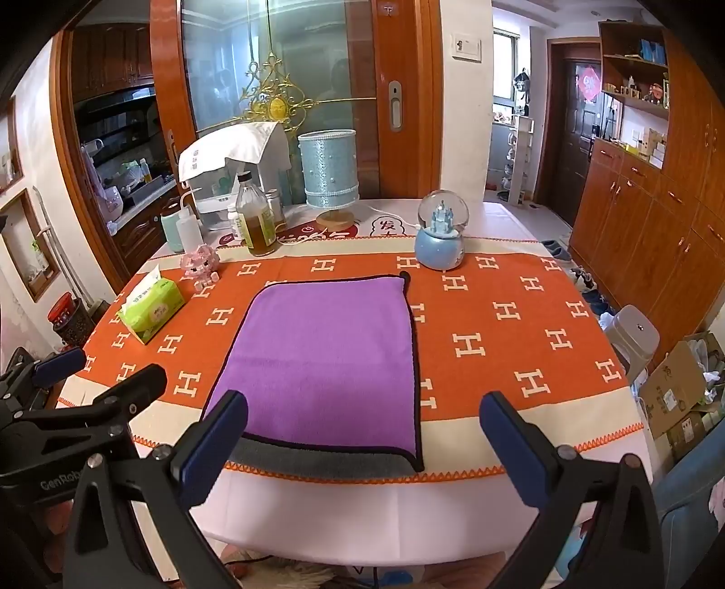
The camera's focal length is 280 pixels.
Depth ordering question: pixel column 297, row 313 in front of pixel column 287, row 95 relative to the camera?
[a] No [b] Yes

b

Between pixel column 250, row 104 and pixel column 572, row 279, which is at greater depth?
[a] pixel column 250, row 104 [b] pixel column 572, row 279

b

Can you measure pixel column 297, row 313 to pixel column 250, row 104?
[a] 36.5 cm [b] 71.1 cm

b

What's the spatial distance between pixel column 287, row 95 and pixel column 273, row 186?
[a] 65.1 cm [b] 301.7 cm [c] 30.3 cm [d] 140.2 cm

c

